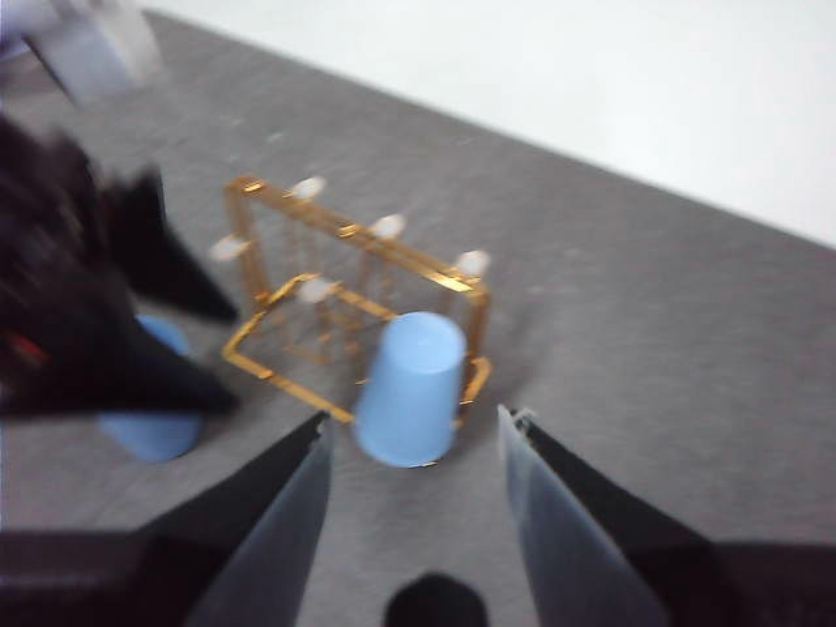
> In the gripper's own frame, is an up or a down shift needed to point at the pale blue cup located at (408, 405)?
down
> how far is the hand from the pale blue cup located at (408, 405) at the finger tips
28.5 cm
